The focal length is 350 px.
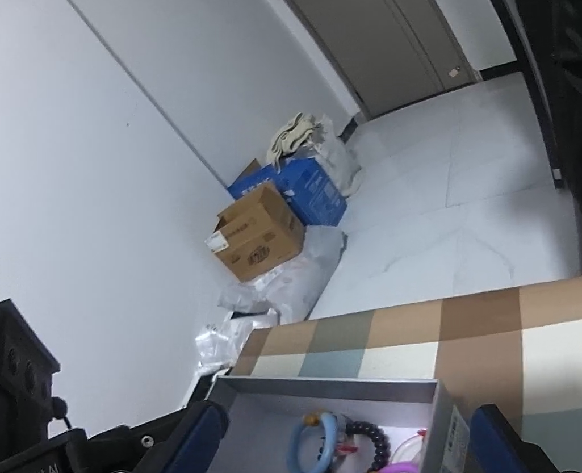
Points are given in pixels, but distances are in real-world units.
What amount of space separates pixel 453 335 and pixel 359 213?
3.880ft

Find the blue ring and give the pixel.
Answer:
[292,455]

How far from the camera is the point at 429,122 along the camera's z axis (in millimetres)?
1755

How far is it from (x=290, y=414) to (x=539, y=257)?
29.32 inches

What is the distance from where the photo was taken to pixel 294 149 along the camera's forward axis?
1.395m

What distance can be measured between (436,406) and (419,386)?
0.70 inches

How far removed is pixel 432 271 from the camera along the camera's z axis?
0.890 m

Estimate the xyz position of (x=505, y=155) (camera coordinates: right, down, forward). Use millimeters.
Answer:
(758, -336, 1094)

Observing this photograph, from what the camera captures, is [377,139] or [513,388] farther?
[377,139]

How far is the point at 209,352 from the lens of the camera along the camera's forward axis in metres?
1.053

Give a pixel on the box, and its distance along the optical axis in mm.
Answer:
[326,382], 182 mm

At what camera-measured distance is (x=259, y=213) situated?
108.3cm

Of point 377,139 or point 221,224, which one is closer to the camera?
point 221,224

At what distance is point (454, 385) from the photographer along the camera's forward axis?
0.191 meters

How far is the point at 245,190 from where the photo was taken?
4.446ft

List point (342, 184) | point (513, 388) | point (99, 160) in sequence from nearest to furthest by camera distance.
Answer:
point (513, 388)
point (99, 160)
point (342, 184)

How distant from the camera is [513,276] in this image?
698 millimetres

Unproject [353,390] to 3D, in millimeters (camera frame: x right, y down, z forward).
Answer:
(33, 85, 177)

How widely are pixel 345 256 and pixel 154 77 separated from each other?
1.043m
